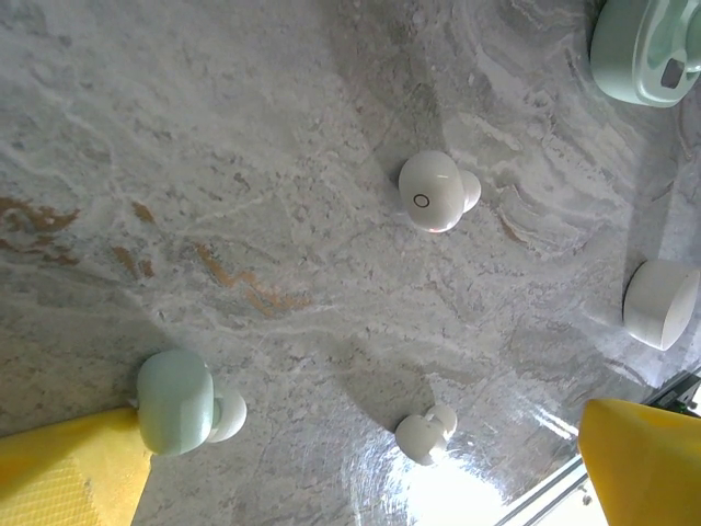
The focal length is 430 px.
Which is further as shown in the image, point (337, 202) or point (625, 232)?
point (625, 232)

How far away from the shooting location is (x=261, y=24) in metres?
0.078

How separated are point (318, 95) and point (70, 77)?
0.044 meters

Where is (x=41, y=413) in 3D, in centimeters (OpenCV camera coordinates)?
(-5.9, 2.8, 8.0)

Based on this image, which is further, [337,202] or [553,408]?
[553,408]

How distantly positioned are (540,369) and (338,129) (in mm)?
174

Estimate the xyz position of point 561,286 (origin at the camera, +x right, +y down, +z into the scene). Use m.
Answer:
(0.093, 0.010, 0.195)

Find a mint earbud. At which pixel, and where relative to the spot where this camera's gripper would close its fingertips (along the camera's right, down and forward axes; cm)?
[181, 404], offset (-3.5, -0.8, -1.1)

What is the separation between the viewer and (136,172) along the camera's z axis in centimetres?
7.5

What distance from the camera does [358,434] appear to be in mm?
142

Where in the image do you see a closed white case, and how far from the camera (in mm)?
[663, 306], 234 mm

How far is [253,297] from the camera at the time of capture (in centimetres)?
9.9

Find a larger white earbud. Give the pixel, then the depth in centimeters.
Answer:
(437, 192), 10.3 centimeters

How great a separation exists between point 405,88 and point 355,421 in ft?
0.328

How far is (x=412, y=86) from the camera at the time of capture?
0.104 meters

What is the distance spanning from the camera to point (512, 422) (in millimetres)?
217

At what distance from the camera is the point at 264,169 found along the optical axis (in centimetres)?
8.9

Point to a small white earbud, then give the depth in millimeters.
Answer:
[426, 433], 149 millimeters

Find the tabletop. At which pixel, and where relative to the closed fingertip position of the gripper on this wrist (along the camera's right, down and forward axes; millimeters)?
(220, 164), offset (-28, -54, -10)

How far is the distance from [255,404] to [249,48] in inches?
3.25

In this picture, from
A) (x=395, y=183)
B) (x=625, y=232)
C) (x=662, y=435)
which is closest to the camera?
(x=662, y=435)

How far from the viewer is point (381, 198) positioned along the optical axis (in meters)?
0.111
